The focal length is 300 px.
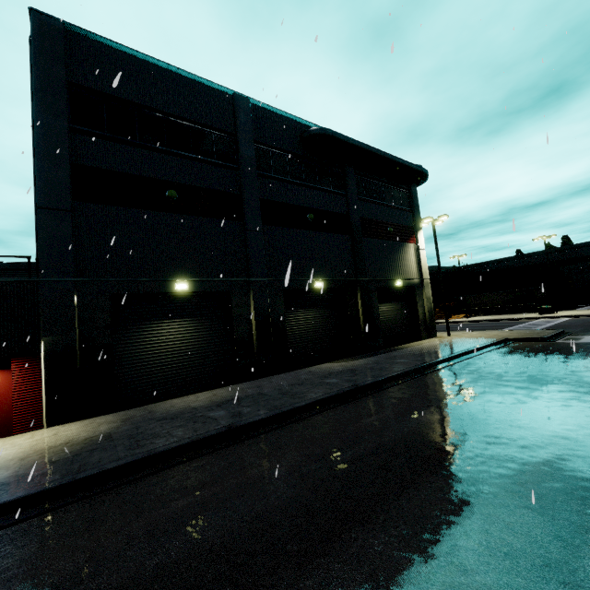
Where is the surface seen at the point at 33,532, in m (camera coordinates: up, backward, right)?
(-3.84, -4.77, -4.23)

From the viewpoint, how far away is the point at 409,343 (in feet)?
75.6

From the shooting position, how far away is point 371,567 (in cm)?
349

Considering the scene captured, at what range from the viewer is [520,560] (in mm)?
3385

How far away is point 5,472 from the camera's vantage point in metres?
6.54

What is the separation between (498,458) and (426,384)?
5776 mm

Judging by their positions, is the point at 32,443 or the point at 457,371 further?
the point at 457,371

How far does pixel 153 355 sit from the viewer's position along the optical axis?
12242 mm

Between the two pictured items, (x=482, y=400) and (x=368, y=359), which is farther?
(x=368, y=359)

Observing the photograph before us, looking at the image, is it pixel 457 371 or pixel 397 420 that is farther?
pixel 457 371

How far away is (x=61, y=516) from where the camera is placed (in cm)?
512

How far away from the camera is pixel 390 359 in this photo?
15898 mm

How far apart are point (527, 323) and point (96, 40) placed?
40598mm

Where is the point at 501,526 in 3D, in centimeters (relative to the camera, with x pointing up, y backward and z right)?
(-307, -390, 274)

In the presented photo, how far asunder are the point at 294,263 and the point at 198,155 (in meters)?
7.24

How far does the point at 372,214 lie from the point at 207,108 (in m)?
12.7

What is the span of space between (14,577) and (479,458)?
745 centimetres

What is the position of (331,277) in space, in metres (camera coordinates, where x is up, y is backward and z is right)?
(1.06, -18.39, 2.27)

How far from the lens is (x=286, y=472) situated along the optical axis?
584 cm

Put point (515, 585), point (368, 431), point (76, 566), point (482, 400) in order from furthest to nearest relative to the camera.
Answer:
point (482, 400) > point (368, 431) > point (76, 566) > point (515, 585)

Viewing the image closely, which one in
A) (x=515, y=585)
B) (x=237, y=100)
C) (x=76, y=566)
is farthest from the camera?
(x=237, y=100)

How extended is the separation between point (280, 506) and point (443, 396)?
6.95 meters

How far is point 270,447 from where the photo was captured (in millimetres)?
7066
